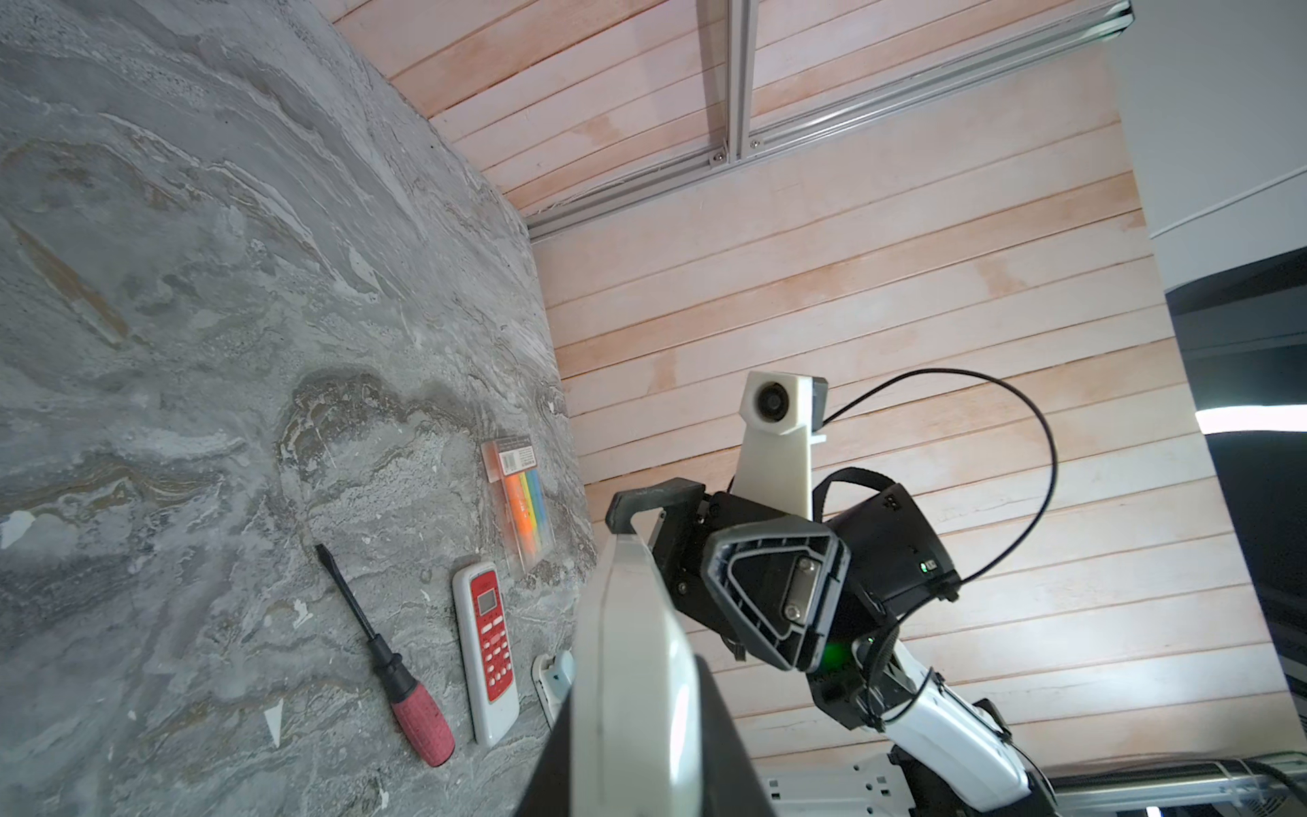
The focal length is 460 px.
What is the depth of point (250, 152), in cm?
29.3
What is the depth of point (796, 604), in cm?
21.5
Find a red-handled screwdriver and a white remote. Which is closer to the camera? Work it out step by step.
Red-handled screwdriver: pixel (415, 710), depth ≈ 30.0 cm
White remote: pixel (483, 631), depth ≈ 38.8 cm
Depths: 30.0 < 38.8
Answer: red-handled screwdriver
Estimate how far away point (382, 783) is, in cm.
28.2
